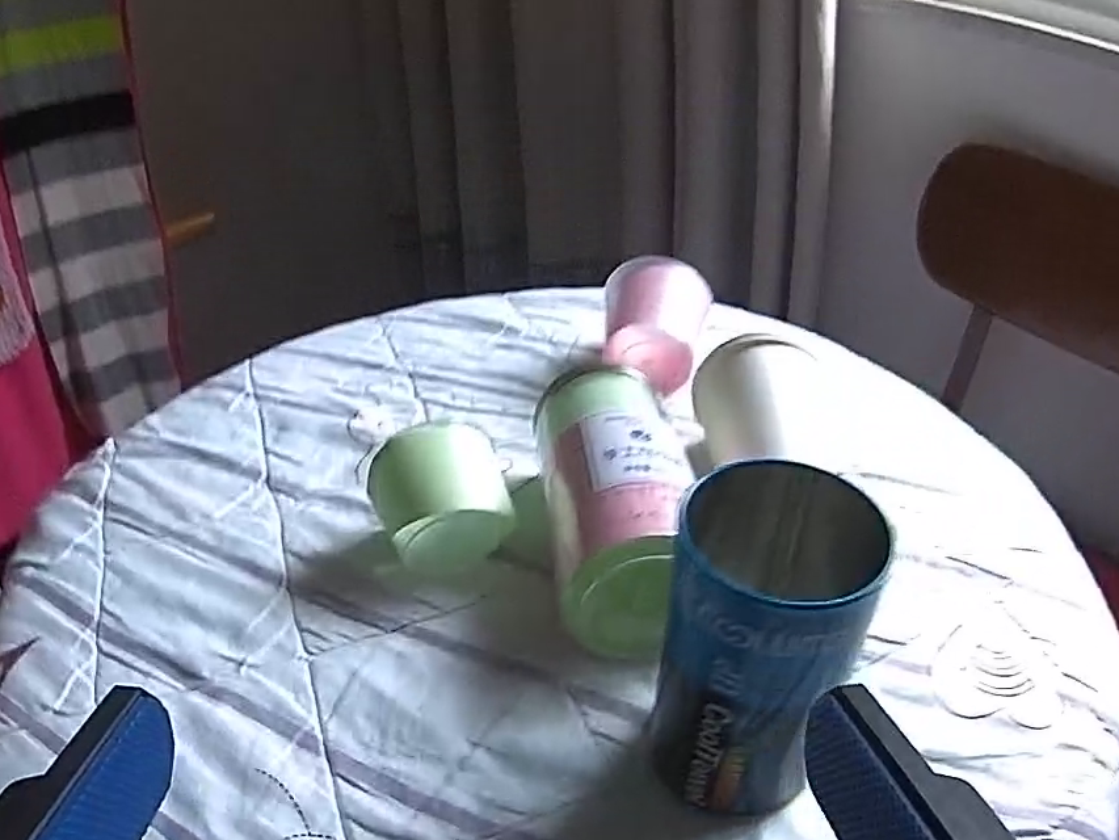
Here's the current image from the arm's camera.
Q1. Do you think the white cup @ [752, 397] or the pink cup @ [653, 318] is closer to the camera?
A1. the white cup

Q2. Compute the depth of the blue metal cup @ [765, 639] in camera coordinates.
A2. 20 centimetres

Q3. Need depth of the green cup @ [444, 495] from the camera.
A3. 34 centimetres

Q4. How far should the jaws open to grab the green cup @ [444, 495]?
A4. 6 centimetres

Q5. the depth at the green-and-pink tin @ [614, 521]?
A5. 29 centimetres

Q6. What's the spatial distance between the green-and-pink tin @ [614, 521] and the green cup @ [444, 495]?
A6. 8 centimetres

